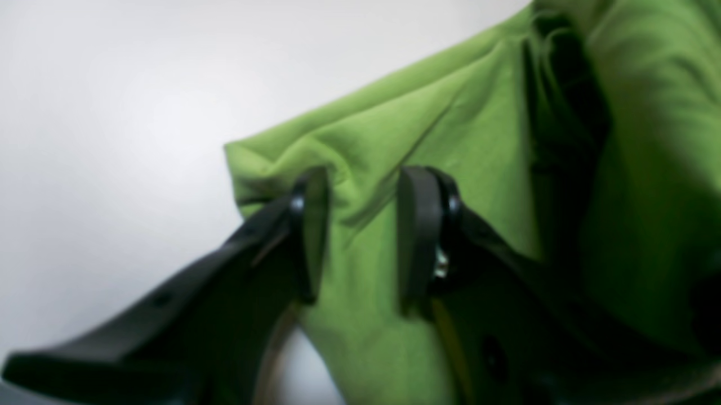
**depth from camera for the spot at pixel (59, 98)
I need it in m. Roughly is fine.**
roughly 0.09 meters

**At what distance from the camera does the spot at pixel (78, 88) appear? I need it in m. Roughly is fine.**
roughly 0.09 meters

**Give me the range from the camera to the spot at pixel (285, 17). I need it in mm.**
roughly 120 millimeters

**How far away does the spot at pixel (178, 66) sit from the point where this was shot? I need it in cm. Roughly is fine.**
roughly 10 centimeters

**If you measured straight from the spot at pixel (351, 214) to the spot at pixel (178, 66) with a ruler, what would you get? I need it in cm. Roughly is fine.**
roughly 8 centimeters

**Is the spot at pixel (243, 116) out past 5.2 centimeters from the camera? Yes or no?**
yes

